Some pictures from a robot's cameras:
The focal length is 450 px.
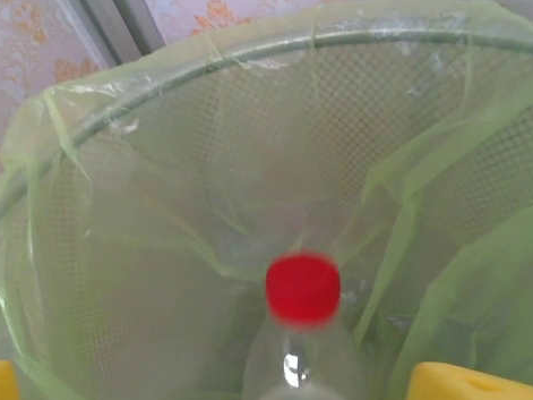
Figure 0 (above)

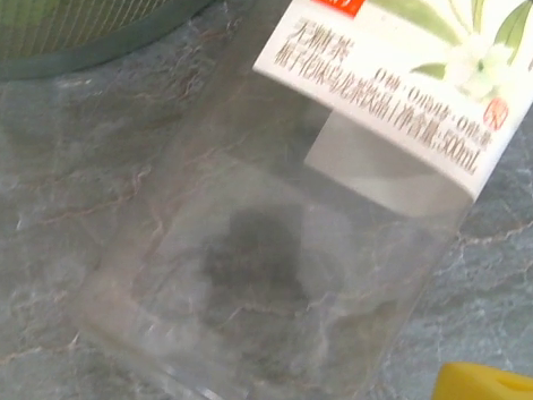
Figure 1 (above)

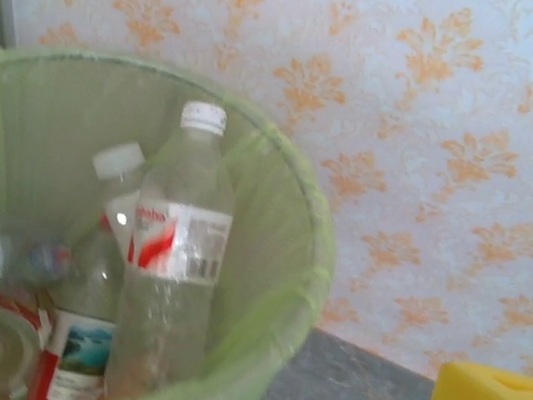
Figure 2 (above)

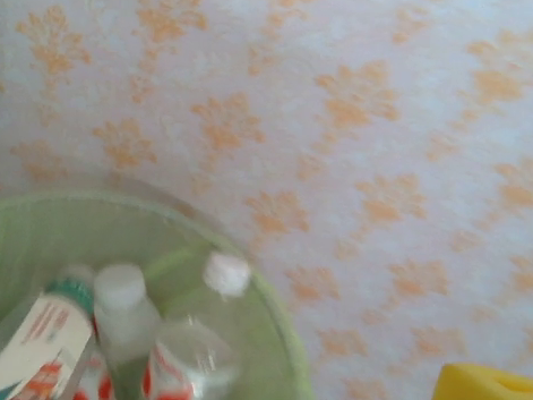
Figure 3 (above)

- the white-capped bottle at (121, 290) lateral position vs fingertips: 0.07 m left
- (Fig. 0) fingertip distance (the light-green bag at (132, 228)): 0.13 m
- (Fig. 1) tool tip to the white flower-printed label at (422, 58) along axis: 0.03 m
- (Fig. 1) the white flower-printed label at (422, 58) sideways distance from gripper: 0.04 m right
